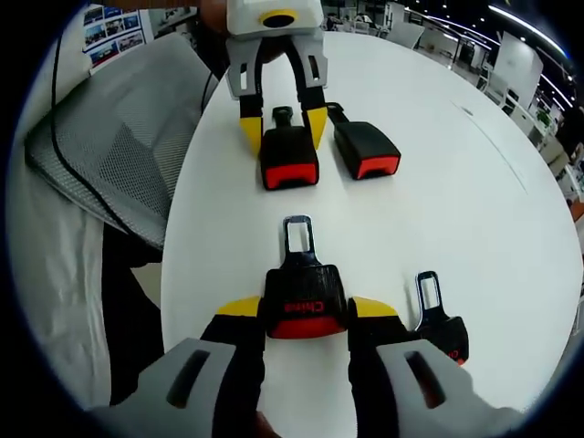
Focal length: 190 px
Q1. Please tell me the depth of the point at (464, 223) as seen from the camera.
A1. The depth is 16.3 cm.

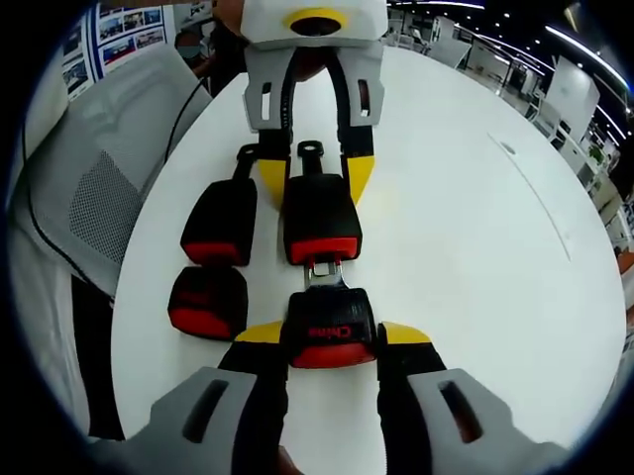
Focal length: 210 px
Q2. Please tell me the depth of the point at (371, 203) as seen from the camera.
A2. The depth is 19.3 cm.

